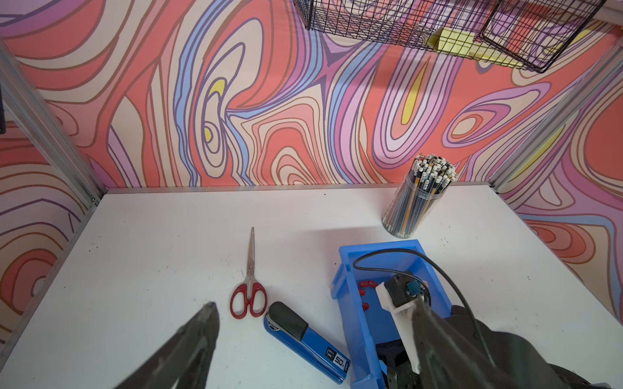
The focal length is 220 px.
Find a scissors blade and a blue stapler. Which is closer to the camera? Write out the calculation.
Scissors blade: at (251, 241), depth ≈ 47.4 cm
Blue stapler: at (284, 324), depth ≈ 32.6 cm
Depths: 32.6 < 47.4
Closer: blue stapler
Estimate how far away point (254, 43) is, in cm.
39.4
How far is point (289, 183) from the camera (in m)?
0.630
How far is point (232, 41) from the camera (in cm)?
38.5
